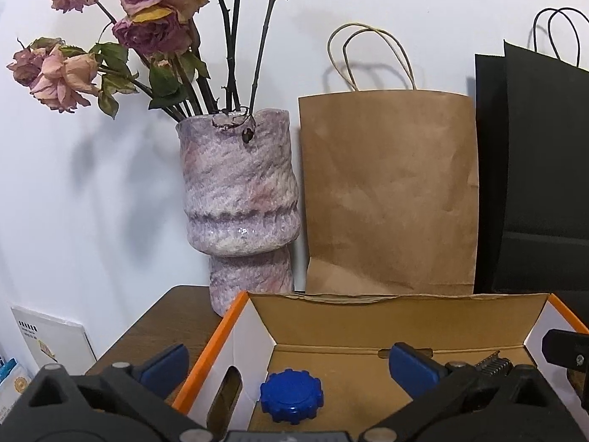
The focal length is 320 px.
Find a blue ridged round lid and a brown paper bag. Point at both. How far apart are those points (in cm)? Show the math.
Blue ridged round lid: pixel (291, 396), depth ≈ 24.0 cm
Brown paper bag: pixel (388, 189), depth ≈ 31.9 cm
Offset across the image ≈ 21.5 cm
Depth offset = 31.9 - 24.0 = 7.9 cm
Straight-line distance = √(offset across the image² + depth offset²) = √(21.5² + 7.9²) = 22.9 cm
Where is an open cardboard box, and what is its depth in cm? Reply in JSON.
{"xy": [334, 301], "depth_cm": 28.9}
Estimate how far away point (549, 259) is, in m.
0.26
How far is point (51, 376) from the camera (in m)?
0.07
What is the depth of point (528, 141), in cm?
22.3
